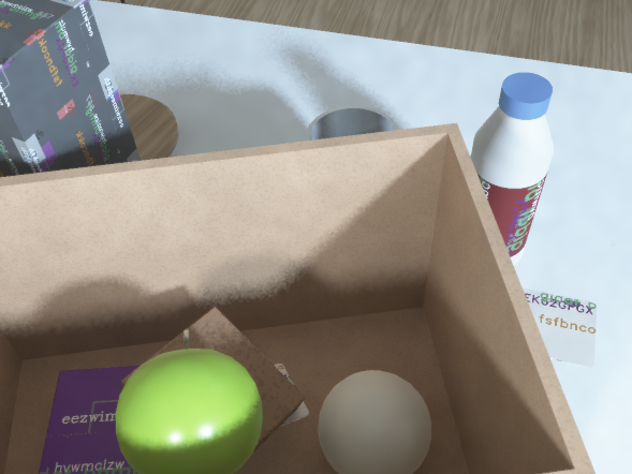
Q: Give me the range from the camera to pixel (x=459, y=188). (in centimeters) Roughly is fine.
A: 36
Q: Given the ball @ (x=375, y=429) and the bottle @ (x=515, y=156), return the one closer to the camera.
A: ball
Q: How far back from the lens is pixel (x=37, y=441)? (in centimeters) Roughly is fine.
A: 45
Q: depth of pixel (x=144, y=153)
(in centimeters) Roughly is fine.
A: 60
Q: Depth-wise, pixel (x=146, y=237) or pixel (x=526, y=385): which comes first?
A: pixel (x=526, y=385)
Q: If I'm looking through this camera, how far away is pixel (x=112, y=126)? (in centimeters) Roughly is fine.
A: 44
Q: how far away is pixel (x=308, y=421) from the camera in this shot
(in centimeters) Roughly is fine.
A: 45
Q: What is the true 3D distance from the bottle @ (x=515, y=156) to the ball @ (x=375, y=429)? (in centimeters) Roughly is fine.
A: 19
